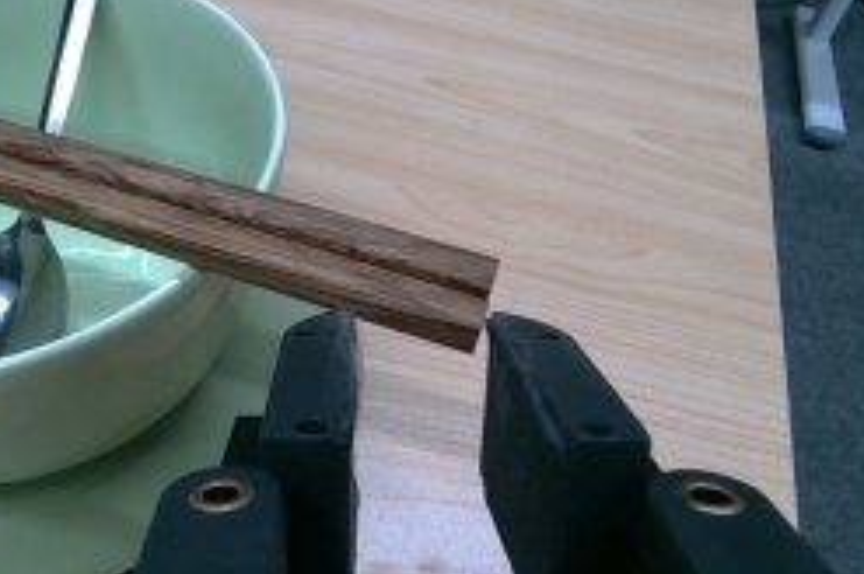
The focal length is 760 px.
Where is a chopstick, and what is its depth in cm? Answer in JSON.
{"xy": [302, 250], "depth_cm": 9.7}
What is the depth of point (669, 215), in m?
0.238
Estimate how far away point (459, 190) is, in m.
0.238
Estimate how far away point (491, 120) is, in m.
0.262
